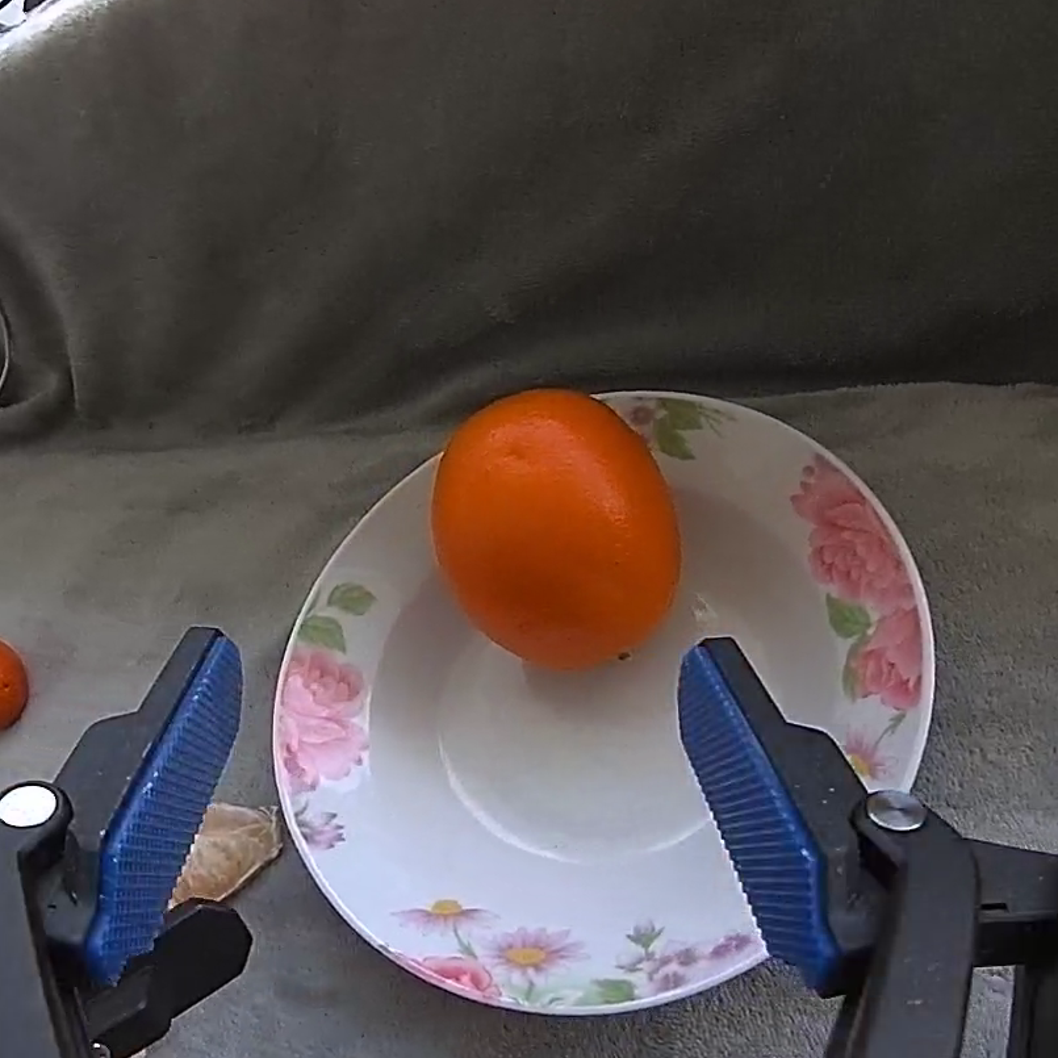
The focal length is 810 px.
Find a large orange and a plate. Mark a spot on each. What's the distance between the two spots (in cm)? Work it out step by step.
Large orange: pixel (553, 526), depth ≈ 19.6 cm
Plate: pixel (873, 661), depth ≈ 17.7 cm
Offset in the image plane ≈ 8.7 cm
Depth offset = 19.6 − 17.7 = 1.9 cm
Total distance = √(offset in the image plane² + depth offset²) = √(8.7² + 1.9²) = 8.9 cm
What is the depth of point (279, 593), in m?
0.294
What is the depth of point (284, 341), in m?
0.344
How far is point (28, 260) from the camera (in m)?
0.344
